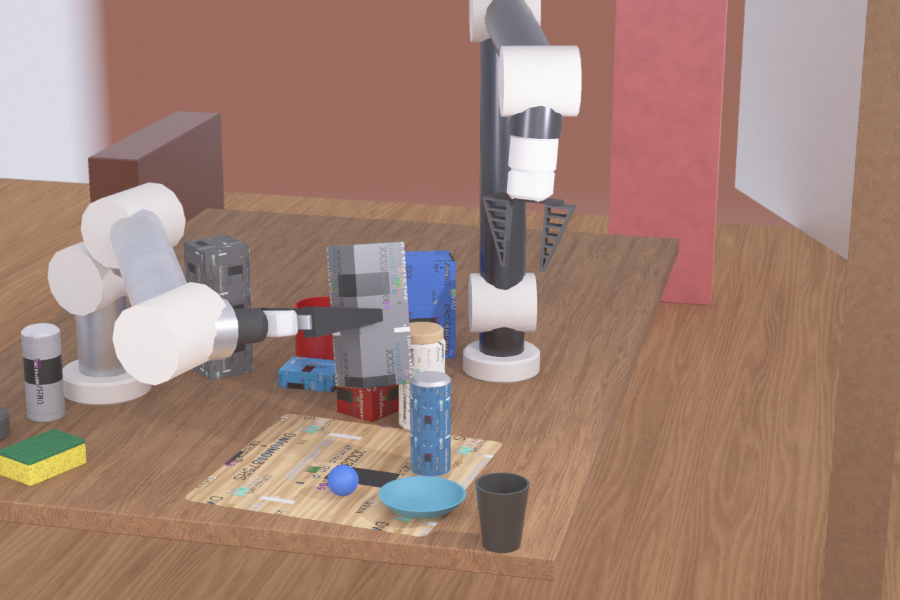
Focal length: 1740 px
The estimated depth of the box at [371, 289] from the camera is 7.5 feet.
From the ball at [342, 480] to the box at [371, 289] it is 0.9 feet.
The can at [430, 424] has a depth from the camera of 7.4 feet.
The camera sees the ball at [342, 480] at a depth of 7.2 feet.
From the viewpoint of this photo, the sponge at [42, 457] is 7.4 feet away.
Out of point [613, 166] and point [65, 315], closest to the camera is point [65, 315].
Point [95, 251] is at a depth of 8.0 feet.
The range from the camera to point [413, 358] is 7.8 feet.
